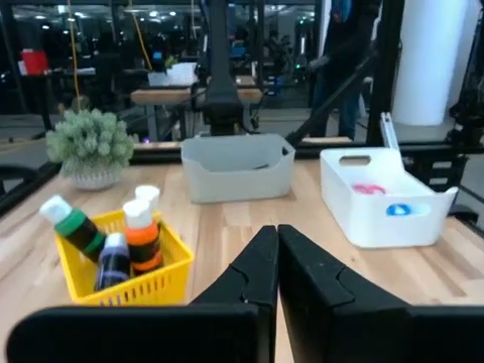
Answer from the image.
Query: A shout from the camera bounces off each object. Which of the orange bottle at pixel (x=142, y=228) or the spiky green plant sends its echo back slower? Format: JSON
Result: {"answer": "the spiky green plant"}
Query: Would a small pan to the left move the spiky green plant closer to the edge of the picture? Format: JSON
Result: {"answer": "no"}
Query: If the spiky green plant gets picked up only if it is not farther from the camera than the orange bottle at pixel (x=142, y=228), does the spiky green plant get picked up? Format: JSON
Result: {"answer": "no"}
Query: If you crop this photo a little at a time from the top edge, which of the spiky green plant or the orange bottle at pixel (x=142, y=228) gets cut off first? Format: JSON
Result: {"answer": "the spiky green plant"}
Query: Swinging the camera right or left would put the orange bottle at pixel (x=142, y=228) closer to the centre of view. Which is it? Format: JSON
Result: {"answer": "left"}
